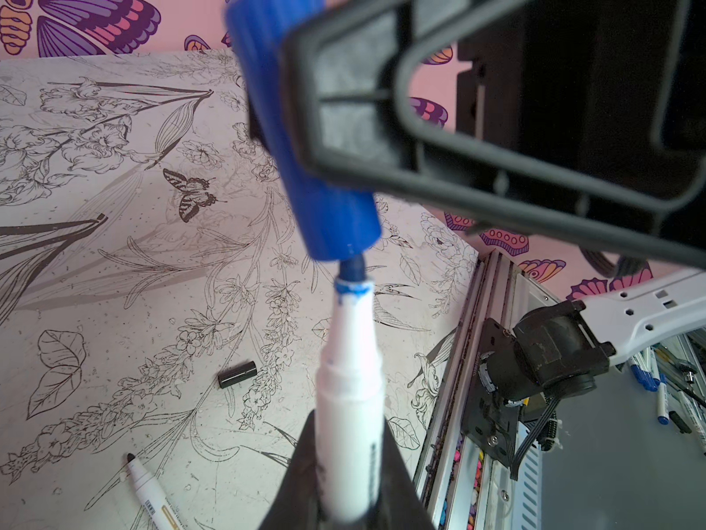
How far is the surface at (695, 404) from where the picture was taken? (in centimeters) Reply in plain English.
Answer: Looking through the camera, the surface at (695, 404) is about 64.6 centimeters away.
So how far is the surface at (502, 102) from the surface at (196, 116)? (in centimeters) Reply in plain English.
Answer: The estimated distance from the surface at (196, 116) to the surface at (502, 102) is 53.9 centimeters.
What is the true 3D distance from the surface at (87, 330) to the surface at (695, 404)? (in centimeters) Reply in plain English.
Answer: The distance from the surface at (87, 330) to the surface at (695, 404) is 104.5 centimeters.
What distance separates the surface at (52, 127) from the camera? (in centimeters) Reply in plain English.
Answer: Relative to the camera, the surface at (52, 127) sits at a depth of 35.4 centimeters.
depth from camera for the surface at (129, 47)
(in centimeters) Reply in plain English.
Answer: Along the camera's viewing axis, the surface at (129, 47) is 50.2 centimeters out.
Can you tell me which is farther away, the surface at (167, 141) or the surface at (502, 102)? Reply in plain English.
Answer: As for the surface at (167, 141) and the surface at (502, 102), the farther away is the surface at (167, 141).
is the surface at (87, 330) further away than 15 centimeters from cam
Answer: yes
Estimate how far from the lens the surface at (196, 116) is. (in centimeters) Reply in plain English.
Answer: The camera sees the surface at (196, 116) at a depth of 48.1 centimeters.
